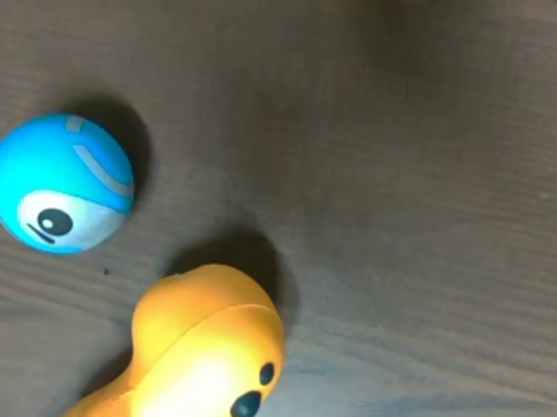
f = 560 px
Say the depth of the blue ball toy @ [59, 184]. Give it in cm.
It's roughly 21.6 centimetres from the lens.
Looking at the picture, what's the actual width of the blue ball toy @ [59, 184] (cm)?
I'd estimate 5.6 centimetres.
